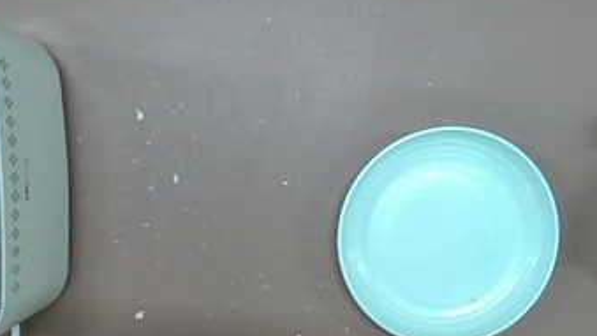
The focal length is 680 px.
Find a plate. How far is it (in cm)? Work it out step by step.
Pixel: (448, 226)
Endpoints: (339, 236), (559, 236)
Span in pixels = 559 - 339 = 220 px
Actual span: about 20.0 cm
Depth = focal length * actual span / span in pixels = 680 * 20.0 / 220 = 61.8 cm
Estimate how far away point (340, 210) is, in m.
0.633
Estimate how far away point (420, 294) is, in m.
0.635
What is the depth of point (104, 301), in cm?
64.7
